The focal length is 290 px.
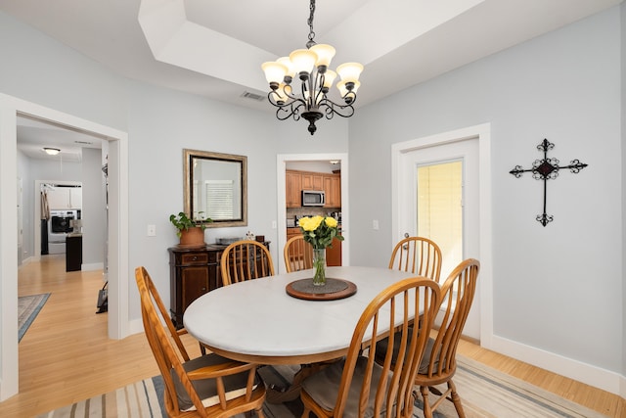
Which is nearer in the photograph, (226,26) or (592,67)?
(592,67)

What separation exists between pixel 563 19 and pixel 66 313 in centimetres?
566

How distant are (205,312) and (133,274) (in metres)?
1.98

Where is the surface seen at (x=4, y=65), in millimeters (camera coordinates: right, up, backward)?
(-2094, 976, -1966)

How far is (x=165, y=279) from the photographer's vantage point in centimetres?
316

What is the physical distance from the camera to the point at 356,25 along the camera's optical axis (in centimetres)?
256

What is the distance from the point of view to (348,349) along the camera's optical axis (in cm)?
106

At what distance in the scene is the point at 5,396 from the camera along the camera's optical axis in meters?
1.93

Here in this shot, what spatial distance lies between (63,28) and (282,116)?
237 cm

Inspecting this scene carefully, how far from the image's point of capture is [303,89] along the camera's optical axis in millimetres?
1896

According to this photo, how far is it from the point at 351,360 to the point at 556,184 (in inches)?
87.4

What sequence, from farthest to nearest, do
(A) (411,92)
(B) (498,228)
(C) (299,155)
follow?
(C) (299,155) > (A) (411,92) > (B) (498,228)

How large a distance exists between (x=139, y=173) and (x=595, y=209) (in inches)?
154

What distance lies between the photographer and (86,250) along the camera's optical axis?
5992mm

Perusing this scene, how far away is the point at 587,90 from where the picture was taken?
2047 millimetres

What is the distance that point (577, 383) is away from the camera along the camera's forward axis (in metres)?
2.06

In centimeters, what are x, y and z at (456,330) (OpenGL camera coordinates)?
(70, -60, -142)

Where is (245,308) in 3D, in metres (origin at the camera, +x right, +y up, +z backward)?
(-0.35, -0.52, -1.50)

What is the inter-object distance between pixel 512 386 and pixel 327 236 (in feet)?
5.65

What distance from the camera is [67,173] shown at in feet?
25.7

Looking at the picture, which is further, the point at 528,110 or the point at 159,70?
the point at 159,70

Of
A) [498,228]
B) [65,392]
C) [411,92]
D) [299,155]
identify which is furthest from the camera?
[299,155]

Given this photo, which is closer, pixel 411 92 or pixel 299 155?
pixel 411 92
